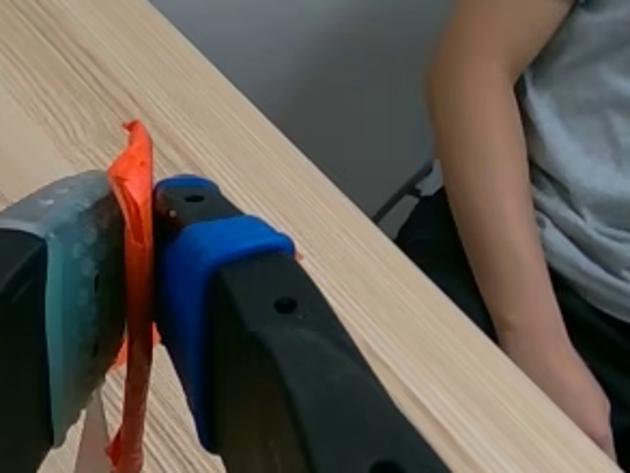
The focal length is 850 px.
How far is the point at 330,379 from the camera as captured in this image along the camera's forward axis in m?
0.078

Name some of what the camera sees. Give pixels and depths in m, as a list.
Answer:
- red tag (132, 321): 0.123 m

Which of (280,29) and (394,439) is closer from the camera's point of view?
(394,439)

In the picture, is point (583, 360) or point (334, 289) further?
point (583, 360)

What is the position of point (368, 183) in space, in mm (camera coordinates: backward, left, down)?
(-1231, -75, -77)

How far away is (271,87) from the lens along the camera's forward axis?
1.087 meters

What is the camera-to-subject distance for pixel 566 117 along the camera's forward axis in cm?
80.8

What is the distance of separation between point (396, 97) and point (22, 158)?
26.32 inches

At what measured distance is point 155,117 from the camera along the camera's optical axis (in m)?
0.580

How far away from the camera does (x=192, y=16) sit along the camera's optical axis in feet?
3.275

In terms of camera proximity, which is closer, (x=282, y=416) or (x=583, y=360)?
(x=282, y=416)

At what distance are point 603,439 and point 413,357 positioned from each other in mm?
306

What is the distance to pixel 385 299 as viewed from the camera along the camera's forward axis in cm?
54.4

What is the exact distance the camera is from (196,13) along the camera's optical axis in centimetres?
99.6

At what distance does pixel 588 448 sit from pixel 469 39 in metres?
0.410

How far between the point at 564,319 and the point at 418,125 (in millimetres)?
418

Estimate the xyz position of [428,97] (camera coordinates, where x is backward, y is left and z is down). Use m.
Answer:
(-0.830, -0.109, -0.135)

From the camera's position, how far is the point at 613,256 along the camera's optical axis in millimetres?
775
